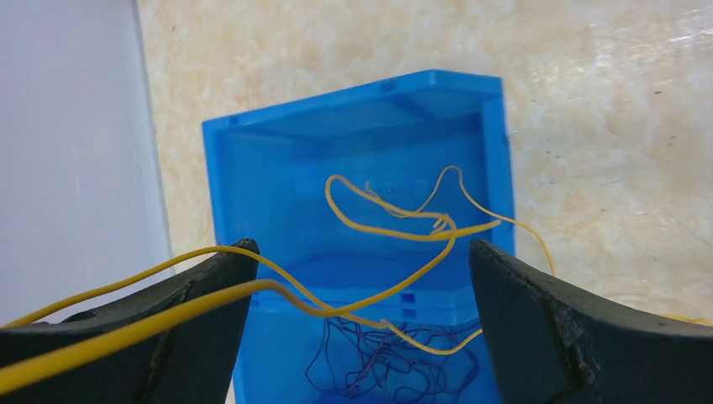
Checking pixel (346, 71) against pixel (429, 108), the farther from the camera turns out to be pixel (346, 71).
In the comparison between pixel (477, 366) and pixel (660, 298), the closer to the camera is pixel (660, 298).
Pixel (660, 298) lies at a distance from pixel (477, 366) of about 15.8 centimeters.
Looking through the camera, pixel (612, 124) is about 27.9 centimeters away.
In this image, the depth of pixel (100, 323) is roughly 6.6 centimeters.
